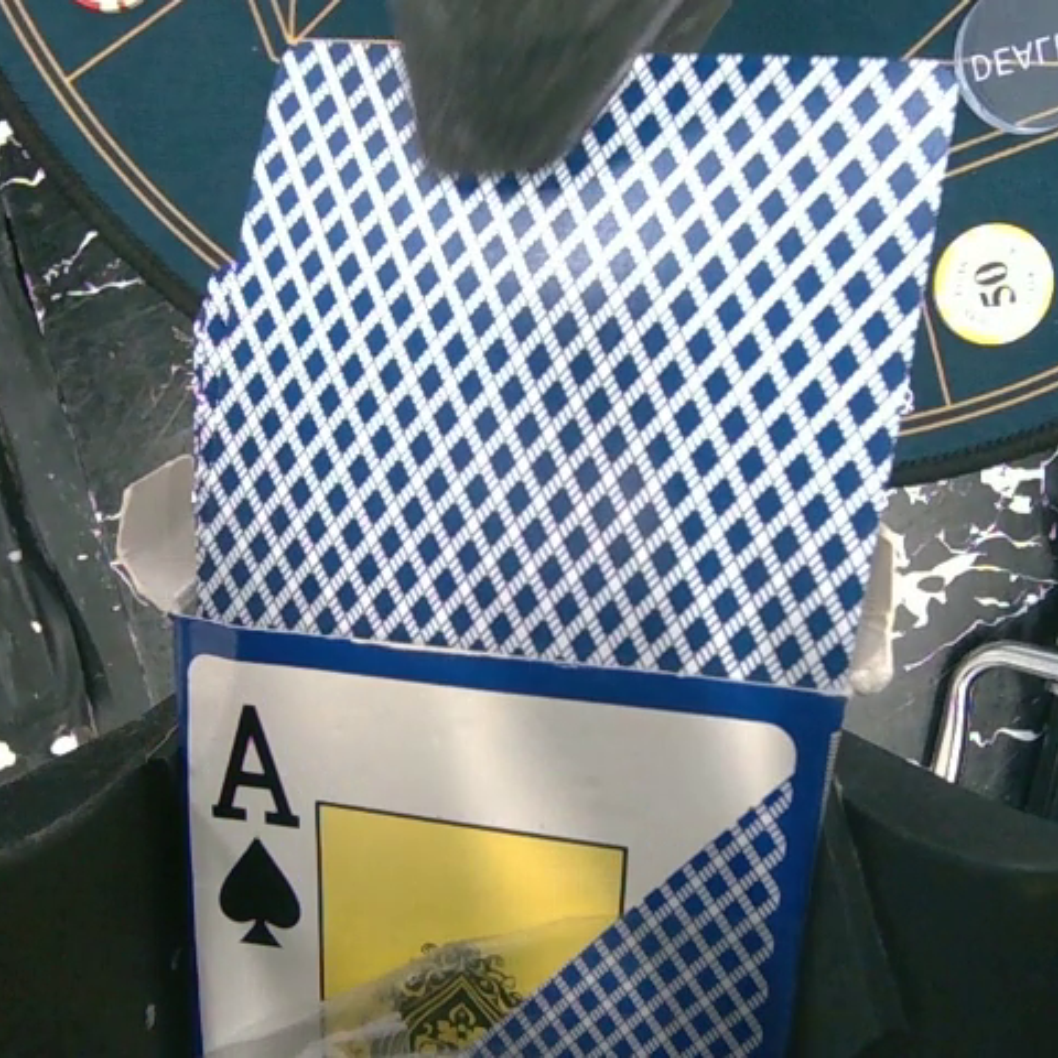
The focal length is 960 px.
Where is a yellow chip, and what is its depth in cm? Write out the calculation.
Pixel: (995, 276)
Edge pixels: (992, 223), (992, 344)
Span in pixels = 344 - 223 = 121 px
Physical span ~ 4.0 cm
Depth = focal length * physical span / span in pixels = 960 * 4.0 / 121 = 31.7 cm
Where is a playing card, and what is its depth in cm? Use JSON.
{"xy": [448, 803], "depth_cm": 9.1}
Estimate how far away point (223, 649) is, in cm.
9.4
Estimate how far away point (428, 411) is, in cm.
8.7
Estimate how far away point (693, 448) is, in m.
0.083
